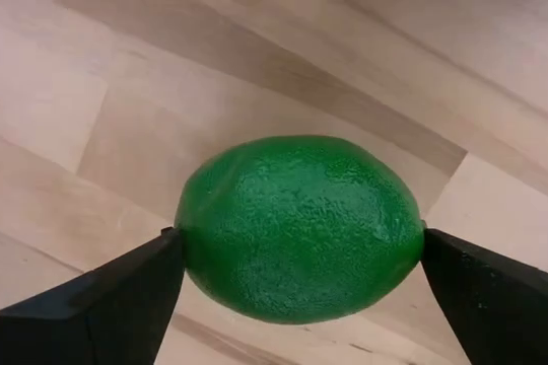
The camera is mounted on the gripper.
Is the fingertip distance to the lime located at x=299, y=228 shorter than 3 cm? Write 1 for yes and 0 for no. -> 1
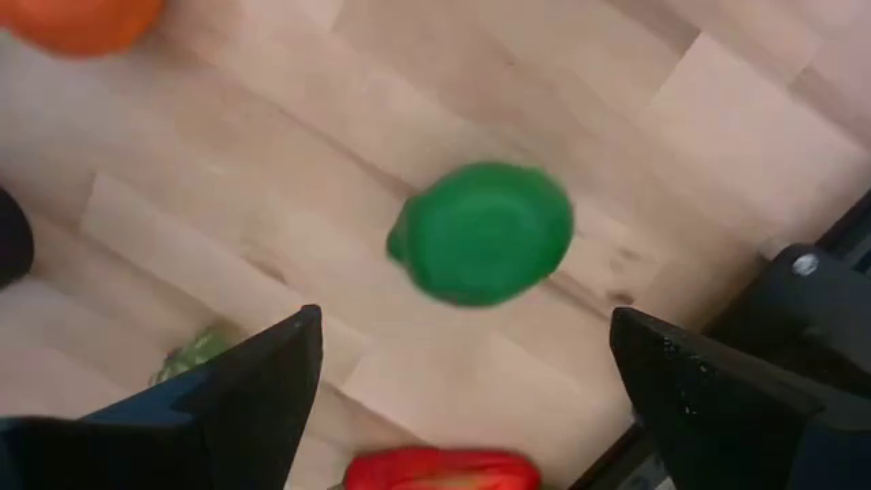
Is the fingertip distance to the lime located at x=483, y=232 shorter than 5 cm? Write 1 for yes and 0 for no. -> 0
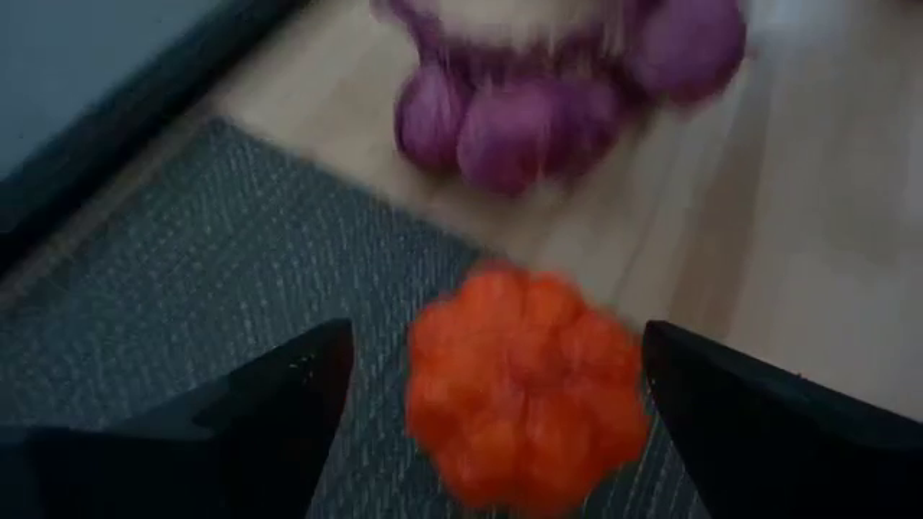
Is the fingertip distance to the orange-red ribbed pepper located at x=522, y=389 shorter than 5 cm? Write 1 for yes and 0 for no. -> 1
